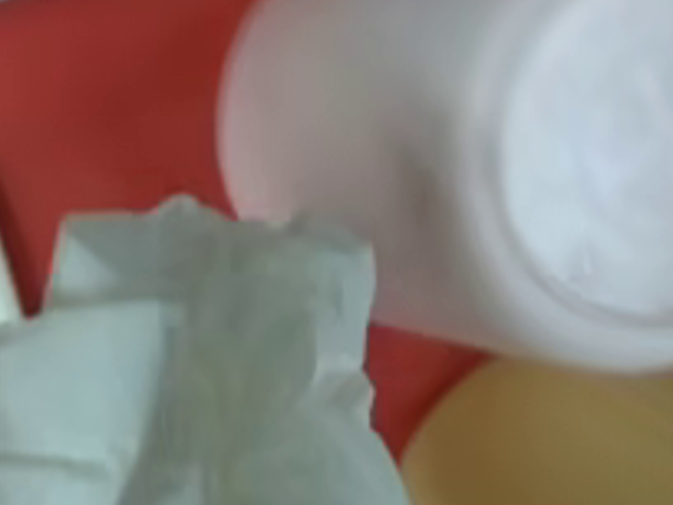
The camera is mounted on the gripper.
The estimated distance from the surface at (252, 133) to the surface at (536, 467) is 7 centimetres.
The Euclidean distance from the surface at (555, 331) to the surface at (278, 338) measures 5 centimetres.
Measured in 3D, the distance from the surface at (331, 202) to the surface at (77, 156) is 6 centimetres.
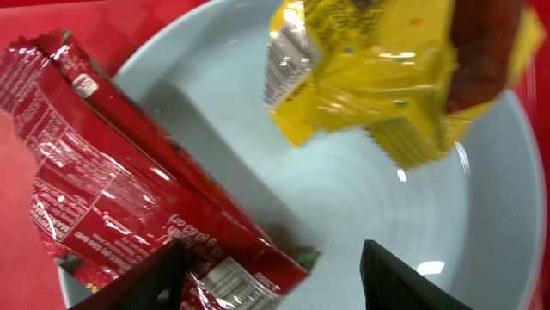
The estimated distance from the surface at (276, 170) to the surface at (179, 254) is 5 centimetres.
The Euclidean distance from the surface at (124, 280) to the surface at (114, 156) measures 4 centimetres.
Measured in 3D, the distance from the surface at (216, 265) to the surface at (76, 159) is 5 centimetres.
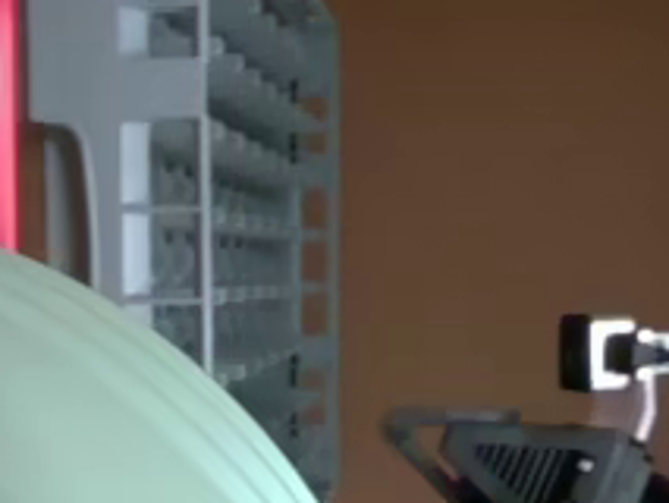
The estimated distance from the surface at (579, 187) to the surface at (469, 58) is 18 centimetres.
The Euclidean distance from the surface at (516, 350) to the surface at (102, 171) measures 57 centimetres.
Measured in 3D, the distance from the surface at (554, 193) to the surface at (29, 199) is 60 centimetres.
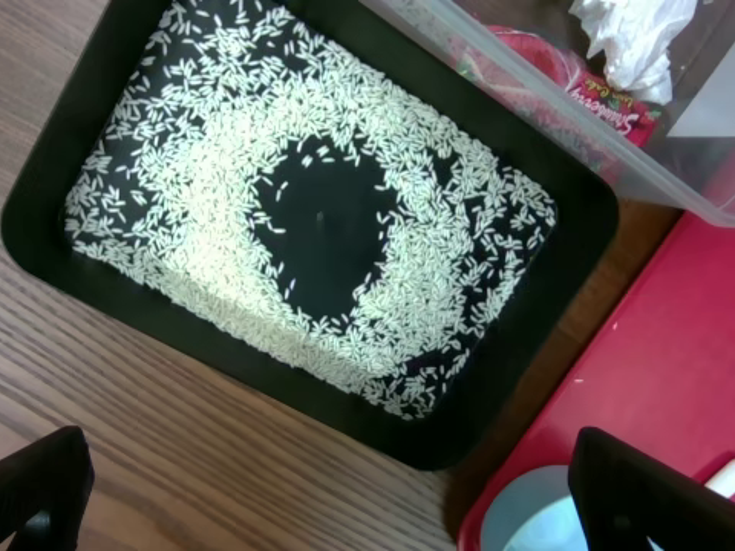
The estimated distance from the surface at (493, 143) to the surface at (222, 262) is 17 centimetres.
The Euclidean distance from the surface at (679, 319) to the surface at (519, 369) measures 13 centimetres.
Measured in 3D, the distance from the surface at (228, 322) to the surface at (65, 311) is 9 centimetres.
